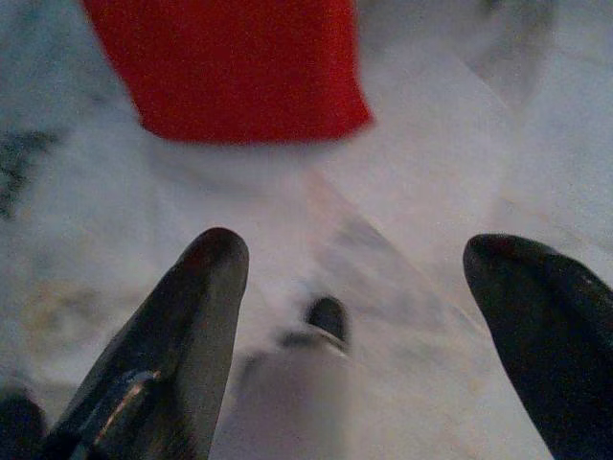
Query: How far away from the viewer does the pillow at column 225, row 61 sit, in cm?
Result: 49.1 cm.
Query: How far away from the viewer does the spot at column 592, row 445 sit, in cm?
Result: 6.1 cm.
Query: How far away from the viewer does the spot at column 444, row 79 sit, in cm?
Result: 65.9 cm.
